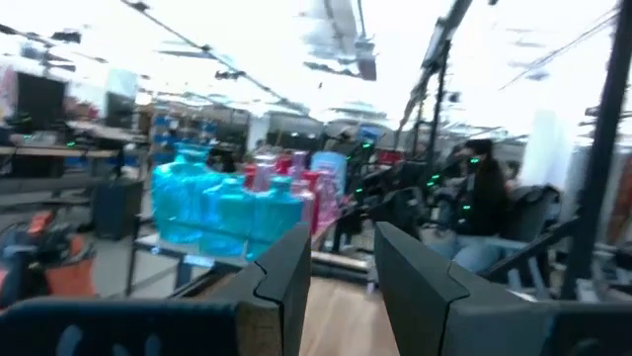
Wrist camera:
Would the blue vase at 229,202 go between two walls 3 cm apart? No.
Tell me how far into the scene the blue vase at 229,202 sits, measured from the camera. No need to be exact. ~39 cm.
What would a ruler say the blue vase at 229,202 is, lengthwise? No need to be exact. ~10 cm.
